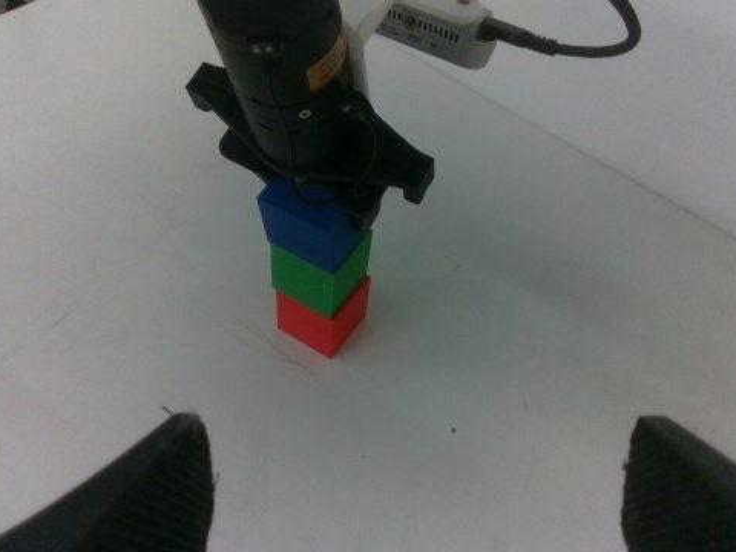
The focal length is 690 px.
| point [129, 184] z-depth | 60.3cm. |
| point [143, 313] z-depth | 52.2cm. |
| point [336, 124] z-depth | 32.3cm. |
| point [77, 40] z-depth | 71.9cm. |
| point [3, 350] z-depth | 49.0cm. |
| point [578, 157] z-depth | 70.4cm. |
